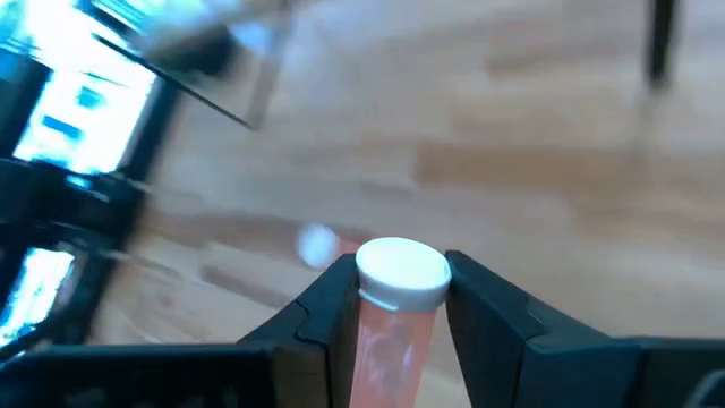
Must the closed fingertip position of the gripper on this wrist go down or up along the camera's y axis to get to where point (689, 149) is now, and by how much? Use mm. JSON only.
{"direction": "up", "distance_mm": 51}

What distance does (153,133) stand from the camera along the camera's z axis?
591 mm

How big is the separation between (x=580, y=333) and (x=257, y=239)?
1.178 feet

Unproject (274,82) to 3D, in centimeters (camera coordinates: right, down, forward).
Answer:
(-11.9, -15.4, 45.9)

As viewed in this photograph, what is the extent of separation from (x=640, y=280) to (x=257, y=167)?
36.8 cm

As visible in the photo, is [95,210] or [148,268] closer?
[148,268]

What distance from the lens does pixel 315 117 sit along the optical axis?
1.299 feet

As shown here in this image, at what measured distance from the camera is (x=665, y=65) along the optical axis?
228 millimetres

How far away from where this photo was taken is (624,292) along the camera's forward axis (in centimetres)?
20.4

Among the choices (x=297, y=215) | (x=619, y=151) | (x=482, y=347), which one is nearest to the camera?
(x=482, y=347)

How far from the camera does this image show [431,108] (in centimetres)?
31.7

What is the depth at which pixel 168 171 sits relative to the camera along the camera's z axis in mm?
547

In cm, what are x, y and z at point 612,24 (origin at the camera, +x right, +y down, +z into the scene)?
(17.0, -12.7, 25.4)

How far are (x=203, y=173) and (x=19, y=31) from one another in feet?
1.592

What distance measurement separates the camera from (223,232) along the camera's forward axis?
0.422 m

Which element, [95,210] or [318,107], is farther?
[95,210]

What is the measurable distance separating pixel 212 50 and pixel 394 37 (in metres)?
0.339

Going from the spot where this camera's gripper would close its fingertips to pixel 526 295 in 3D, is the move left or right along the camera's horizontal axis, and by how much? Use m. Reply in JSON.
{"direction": "right", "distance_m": 0.023}

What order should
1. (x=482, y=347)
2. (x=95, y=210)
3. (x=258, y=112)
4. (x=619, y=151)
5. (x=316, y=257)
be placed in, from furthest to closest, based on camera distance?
(x=95, y=210)
(x=258, y=112)
(x=316, y=257)
(x=619, y=151)
(x=482, y=347)

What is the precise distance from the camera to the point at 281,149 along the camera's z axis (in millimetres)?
411

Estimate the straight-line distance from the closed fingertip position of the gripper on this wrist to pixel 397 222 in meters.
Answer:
0.191

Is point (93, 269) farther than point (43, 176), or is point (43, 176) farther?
point (93, 269)

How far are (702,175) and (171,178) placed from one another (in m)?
0.580

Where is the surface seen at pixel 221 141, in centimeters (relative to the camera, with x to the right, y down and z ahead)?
(-19.7, -8.5, 48.7)

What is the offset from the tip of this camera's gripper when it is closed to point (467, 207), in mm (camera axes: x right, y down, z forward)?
(61, -17, 162)

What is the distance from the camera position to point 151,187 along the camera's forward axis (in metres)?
0.563

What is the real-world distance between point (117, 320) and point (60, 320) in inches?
3.34
